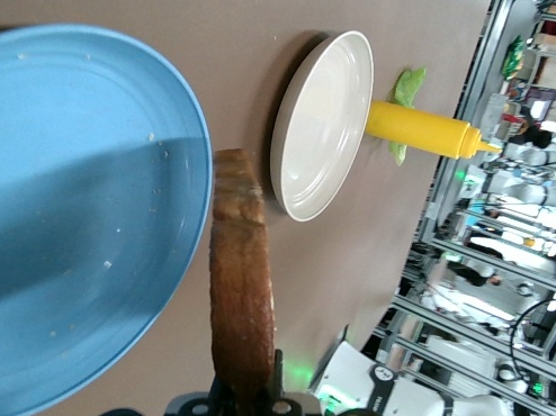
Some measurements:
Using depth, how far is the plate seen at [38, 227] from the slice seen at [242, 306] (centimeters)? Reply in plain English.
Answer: It's about 13.7 centimeters.
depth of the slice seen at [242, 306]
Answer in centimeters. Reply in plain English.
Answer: That's 12.6 centimeters.
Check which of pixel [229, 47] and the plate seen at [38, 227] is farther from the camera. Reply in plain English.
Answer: The farther one is pixel [229, 47].
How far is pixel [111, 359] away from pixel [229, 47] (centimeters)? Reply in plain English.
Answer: About 22.0 centimeters.
